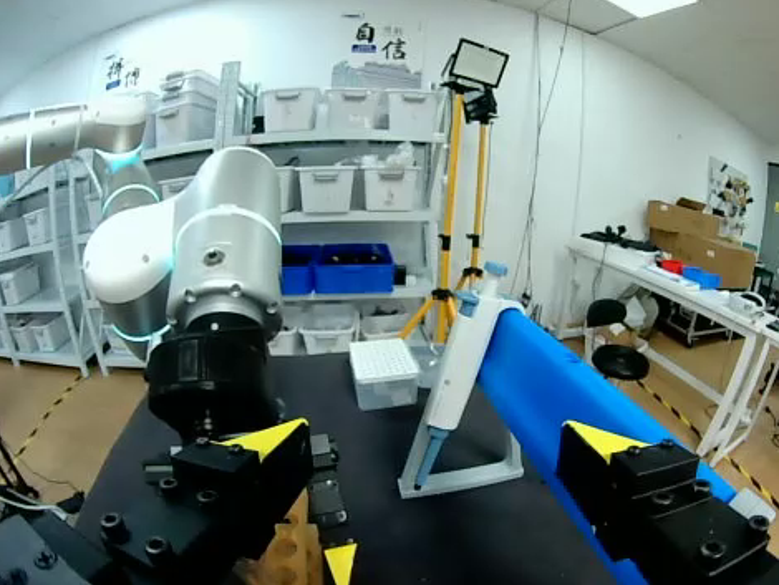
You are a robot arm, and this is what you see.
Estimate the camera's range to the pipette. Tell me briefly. That's 0.271 meters.
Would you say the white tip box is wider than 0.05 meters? yes
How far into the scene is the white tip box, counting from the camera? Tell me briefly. 0.557 meters.
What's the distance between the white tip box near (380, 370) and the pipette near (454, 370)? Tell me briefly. Estimated: 0.310 meters.
